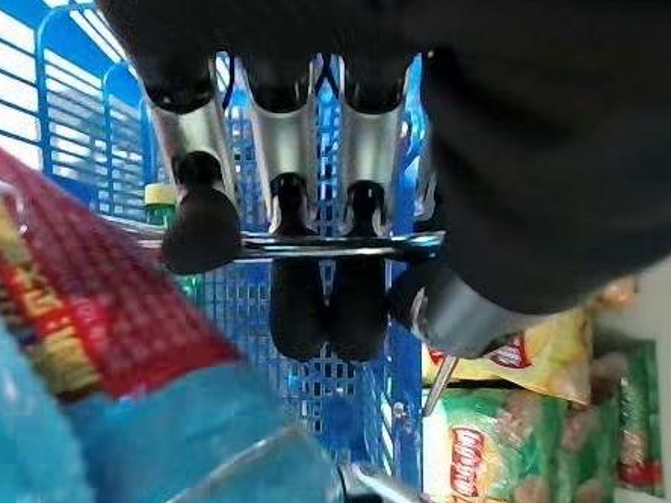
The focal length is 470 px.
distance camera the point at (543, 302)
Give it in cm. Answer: about 8.4 cm
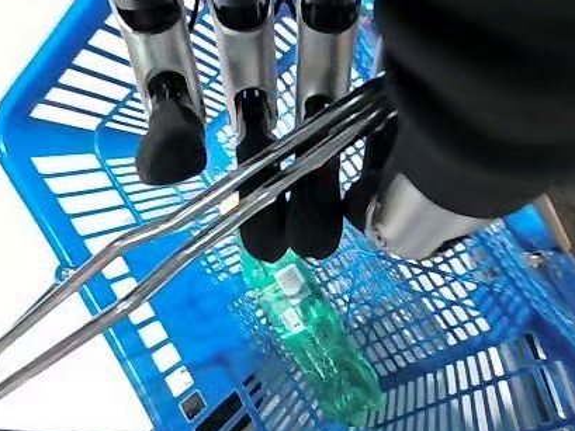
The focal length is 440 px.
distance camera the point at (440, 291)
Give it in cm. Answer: about 42.9 cm
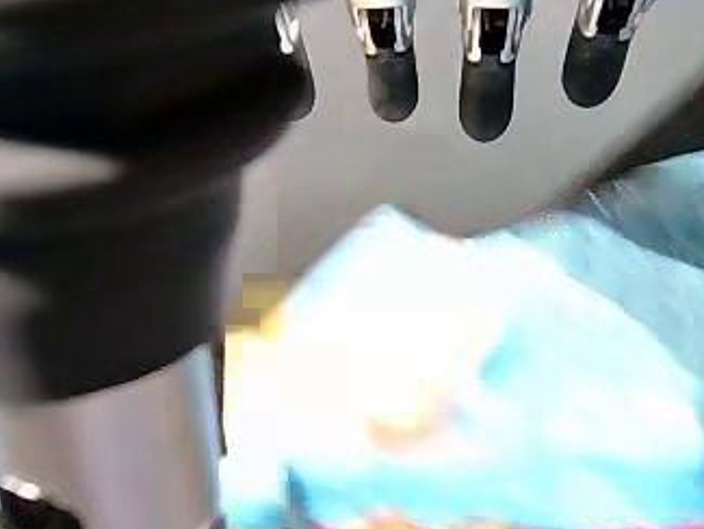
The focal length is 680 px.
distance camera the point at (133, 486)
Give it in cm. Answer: about 7.1 cm
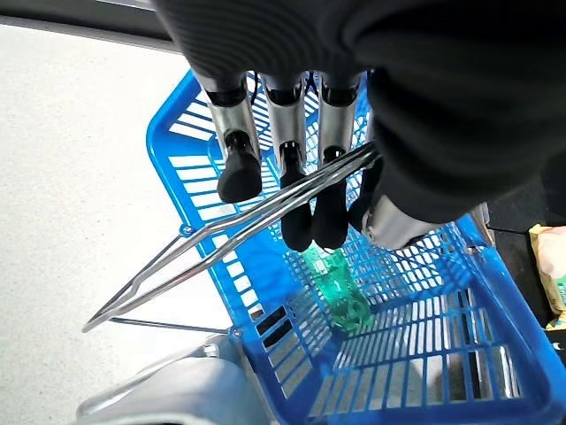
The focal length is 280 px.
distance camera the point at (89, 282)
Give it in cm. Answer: about 41.4 cm
